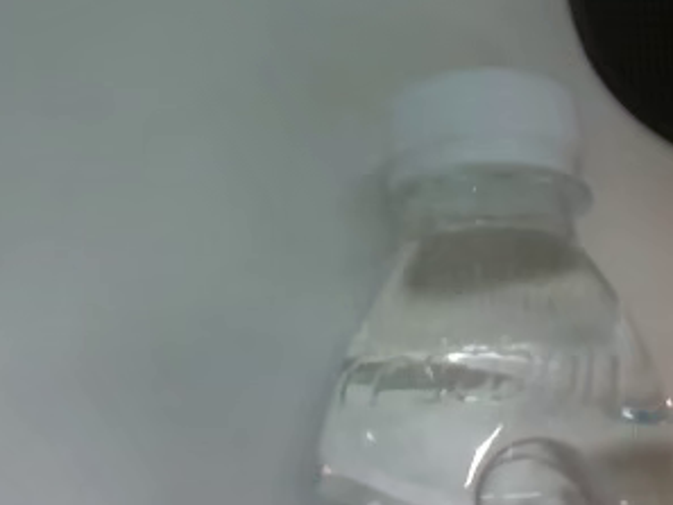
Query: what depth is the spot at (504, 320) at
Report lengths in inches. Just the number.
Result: 8.9
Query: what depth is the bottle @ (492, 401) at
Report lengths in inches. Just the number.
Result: 8.6
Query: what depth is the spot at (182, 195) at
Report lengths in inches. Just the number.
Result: 10.1
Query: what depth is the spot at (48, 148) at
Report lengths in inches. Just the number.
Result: 10.2
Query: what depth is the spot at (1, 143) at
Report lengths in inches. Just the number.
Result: 10.1
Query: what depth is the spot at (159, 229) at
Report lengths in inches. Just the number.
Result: 10.0
